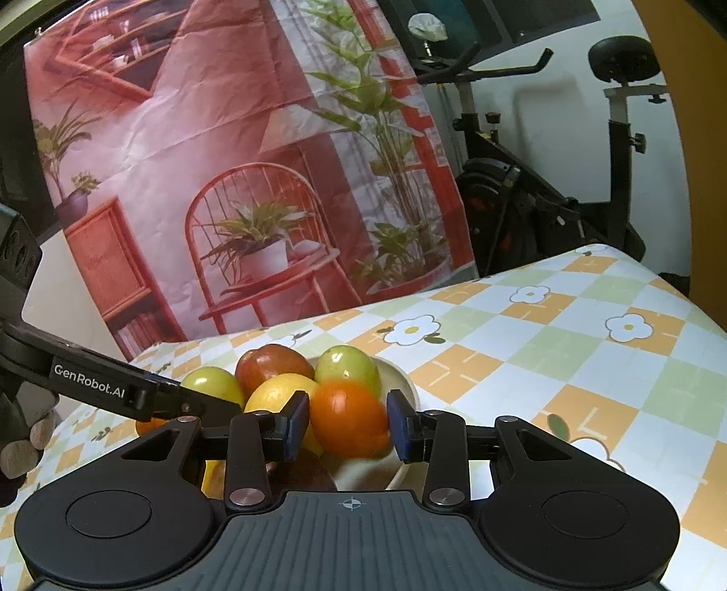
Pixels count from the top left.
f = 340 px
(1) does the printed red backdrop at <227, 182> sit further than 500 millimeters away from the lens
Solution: yes
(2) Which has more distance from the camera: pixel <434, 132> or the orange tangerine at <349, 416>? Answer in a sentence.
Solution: Of the orange tangerine at <349, 416> and pixel <434, 132>, the one farther from the camera is pixel <434, 132>.
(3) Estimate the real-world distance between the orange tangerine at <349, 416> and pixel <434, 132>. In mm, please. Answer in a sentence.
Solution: The actual distance between the orange tangerine at <349, 416> and pixel <434, 132> is close to 1195 millimeters.
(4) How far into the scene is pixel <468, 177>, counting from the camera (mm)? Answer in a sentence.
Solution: In this image, the depth of pixel <468, 177> is roughly 1146 millimeters.
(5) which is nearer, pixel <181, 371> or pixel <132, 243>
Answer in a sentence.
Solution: Between pixel <181, 371> and pixel <132, 243>, the lens is nearest to pixel <181, 371>.
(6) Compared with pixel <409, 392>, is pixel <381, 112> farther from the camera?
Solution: yes
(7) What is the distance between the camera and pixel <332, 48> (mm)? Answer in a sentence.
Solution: The camera is separated from pixel <332, 48> by 855 millimeters.
